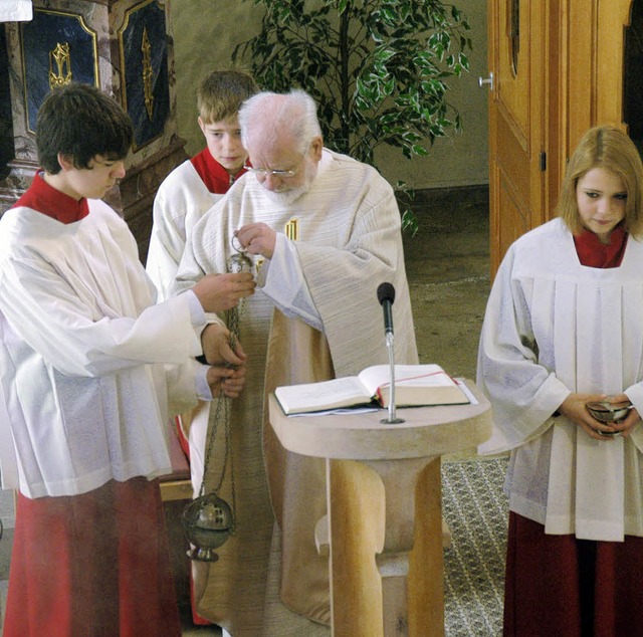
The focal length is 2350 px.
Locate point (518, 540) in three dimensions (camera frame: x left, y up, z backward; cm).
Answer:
(-56, -63, -667)

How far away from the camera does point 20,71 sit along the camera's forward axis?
11.7m

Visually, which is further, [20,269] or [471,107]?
[471,107]

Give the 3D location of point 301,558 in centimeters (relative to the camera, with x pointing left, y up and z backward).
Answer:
(6, -72, -708)

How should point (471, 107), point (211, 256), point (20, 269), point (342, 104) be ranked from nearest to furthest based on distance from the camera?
point (20, 269), point (211, 256), point (342, 104), point (471, 107)

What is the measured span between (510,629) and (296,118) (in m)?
1.60

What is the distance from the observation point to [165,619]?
6.57 metres

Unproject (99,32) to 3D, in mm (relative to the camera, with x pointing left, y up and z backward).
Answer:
(1073, 1385, -11362)

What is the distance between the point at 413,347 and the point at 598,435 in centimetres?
106

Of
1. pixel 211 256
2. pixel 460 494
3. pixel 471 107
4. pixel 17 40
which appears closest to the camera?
pixel 211 256

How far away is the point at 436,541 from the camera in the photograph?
19.6ft

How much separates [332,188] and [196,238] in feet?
1.46

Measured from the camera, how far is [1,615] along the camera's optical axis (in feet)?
22.5

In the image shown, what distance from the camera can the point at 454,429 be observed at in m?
4.54

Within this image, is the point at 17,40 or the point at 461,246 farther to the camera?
the point at 461,246

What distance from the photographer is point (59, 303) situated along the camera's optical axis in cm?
578

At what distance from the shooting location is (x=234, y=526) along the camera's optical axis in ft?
22.9

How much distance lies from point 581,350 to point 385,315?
70.3 inches

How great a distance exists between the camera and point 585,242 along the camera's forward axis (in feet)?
21.0

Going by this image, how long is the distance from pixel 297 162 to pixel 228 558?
4.74 ft

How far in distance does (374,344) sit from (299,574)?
2.58ft

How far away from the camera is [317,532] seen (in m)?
6.35

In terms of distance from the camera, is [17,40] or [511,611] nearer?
[511,611]
